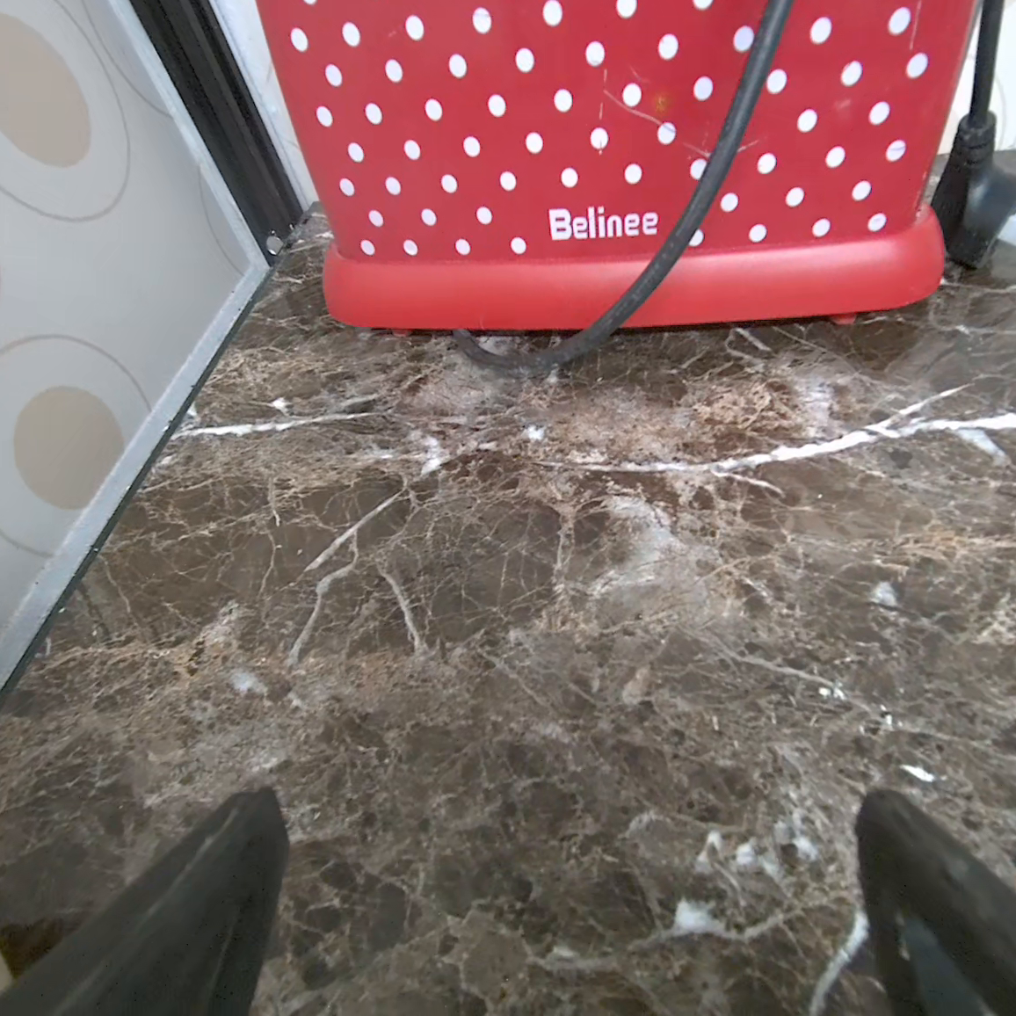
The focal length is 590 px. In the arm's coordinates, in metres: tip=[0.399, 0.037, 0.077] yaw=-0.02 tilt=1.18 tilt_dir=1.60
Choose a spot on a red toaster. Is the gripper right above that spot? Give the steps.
Red toaster: pixel (605, 135)
Going straight down, the gripper lands at: (594, 894)
Gap right in the picture ≈ 0.017 m
Gap up in the picture ≈ 0.204 m
Picture right, in the arm's axes = (cos(yaw), sin(yaw)) = (cos(-0.02), sin(-0.02)) = (1.000, -0.020)
Picture up, in the arm's axes = (-sin(yaw), cos(yaw)) = (0.020, 1.000)
Move = gap right × picture right + gap up × picture up = 0.017 × (1.000, -0.020) + 0.204 × (0.020, 1.000) = (0.021, 0.204) m
New position = tip + move = (0.399, 0.037) + (0.021, 0.204) = (0.420, 0.241) m
Distance to move = √(0.021² + 0.204²) = 0.205 m
Lined up (within 0.02 m)? 0.205 ≥ 0.02, so no
